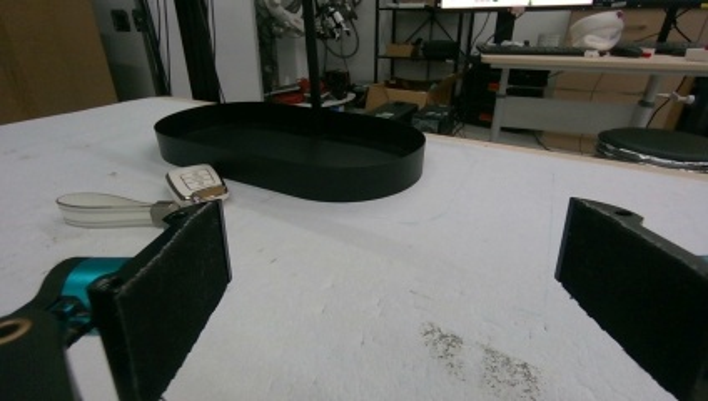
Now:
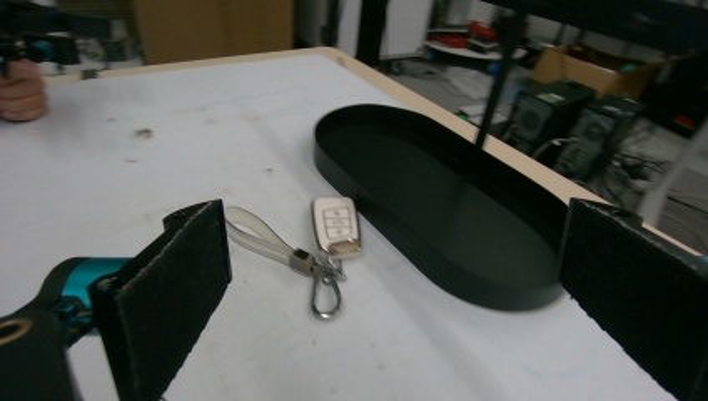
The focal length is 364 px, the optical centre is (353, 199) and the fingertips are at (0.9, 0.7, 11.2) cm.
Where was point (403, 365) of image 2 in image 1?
[295, 253]
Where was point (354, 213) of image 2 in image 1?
[214, 172]
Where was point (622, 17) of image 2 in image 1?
out of view
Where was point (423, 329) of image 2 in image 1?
[307, 228]
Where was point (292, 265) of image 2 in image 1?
[155, 221]
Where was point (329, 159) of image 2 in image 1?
[177, 139]
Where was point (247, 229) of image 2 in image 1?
[92, 204]
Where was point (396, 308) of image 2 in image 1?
[277, 222]
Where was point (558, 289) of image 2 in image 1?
[420, 166]
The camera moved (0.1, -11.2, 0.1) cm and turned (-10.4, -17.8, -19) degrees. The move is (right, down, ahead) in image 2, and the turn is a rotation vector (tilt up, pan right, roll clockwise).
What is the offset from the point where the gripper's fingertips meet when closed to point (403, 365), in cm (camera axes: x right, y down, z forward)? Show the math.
Match in image 1: (295, 253)
Lens distortion: small
Without the rotation = (295, 253) rotated by (10.4, 17.8, 19) degrees = (404, 184)
Disparity in y = 184 − 365 = -181 px
Pixels from centre = 184 − 199 = -15 px
Depth = (focal length × move down − pixels from centre × move ahead) / disparity = (364 × (-11.2) − (-15) × 0.1) / (-181) = (-4076.8 − (-1.5)) / (-181) = -4075.3 / (-181) = 22.5 cm
Right of the camera = (x − centre x) × depth / focal length = (403 − 353) × 22.5 / 364 = 3.1 cm
Down from the camera = (y − centre y) × depth / focal length = (365 − 199) × 22.5 / 364 = 10.3 cm
From the fingertips = (right, down, depth) − fingertips = (3.1, 10.3, 22.5) − (0.9, 0.7, 11.2) = (2.2, 9.6, 11.3) cm
Between the fingers? no
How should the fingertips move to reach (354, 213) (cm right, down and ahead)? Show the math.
Match in image 1: (214, 172)
Lens distortion: small
Without the rotation = (214, 172) rotated by (10.4, 17.8, 19) degrees = (355, 83)
Disparity in y = 83 − 213 = -130 px
Pixels from centre = 83 − 199 = -116 px
Depth = (focal length × move down − pixels from centre × move ahead) / disparity = (364 × (-11.2) − (-116) × 0.1) / (-130) = (-4076.8 − (-11.6)) / (-130) = -4065.2 / (-130) = 31.3 cm
Right of the camera = (x − centre x) × depth / focal length = (354 − 353) × 31.3 / 364 = 0.1 cm
Down from the camera = (y − centre y) × depth / focal length = (213 − 199) × 31.3 / 364 = 1.2 cm
From the fingertips = (right, down, depth) − fingertips = (0.1, 1.2, 31.3) − (0.9, 0.7, 11.2) = (-0.8, 0.5, 20.1) cm
Between the fingers? no
